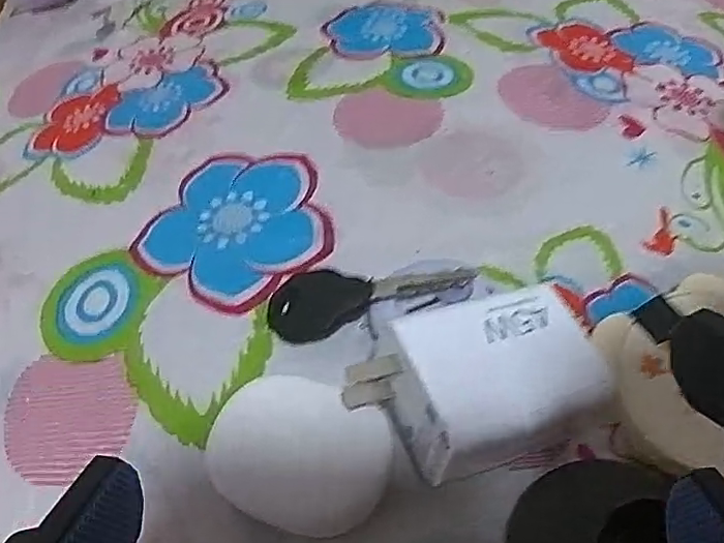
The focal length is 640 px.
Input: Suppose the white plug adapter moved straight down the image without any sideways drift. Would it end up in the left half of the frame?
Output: no
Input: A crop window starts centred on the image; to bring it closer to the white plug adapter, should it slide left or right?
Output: right
